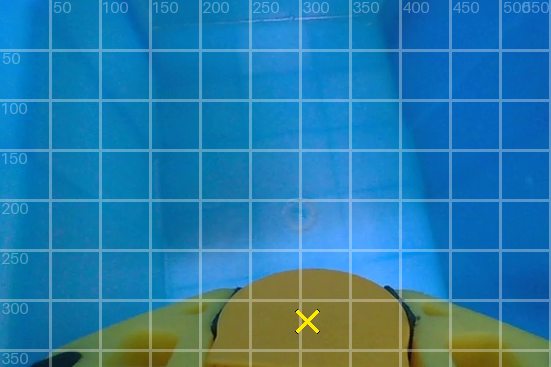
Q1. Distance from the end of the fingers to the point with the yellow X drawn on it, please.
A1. 2.6 centimetres

